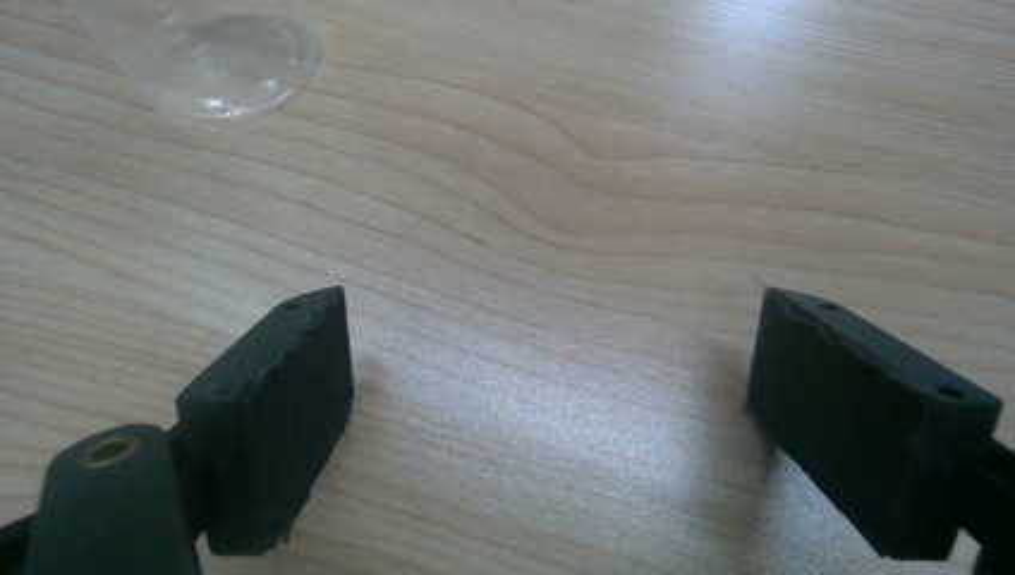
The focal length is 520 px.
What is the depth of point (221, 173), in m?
0.131
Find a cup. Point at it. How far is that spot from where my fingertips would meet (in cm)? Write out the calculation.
Where the fingertips would meet: pixel (547, 317), depth ≈ 11.2 cm
Cup: pixel (216, 56), depth ≈ 15.0 cm
Ahead = object depth - fingertip depth = 15.0 - 11.2 = 3.8 cm
Right of the fingertips ≈ -9.3 cm
Down from the fingertips ≈ -7.4 cm
Total distance = √(ahead² + right² + down²) = √(3.8² + (-9.3)² + (-7.4)²) = 12.5 cm
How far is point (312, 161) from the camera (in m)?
0.133
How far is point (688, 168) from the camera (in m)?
0.132
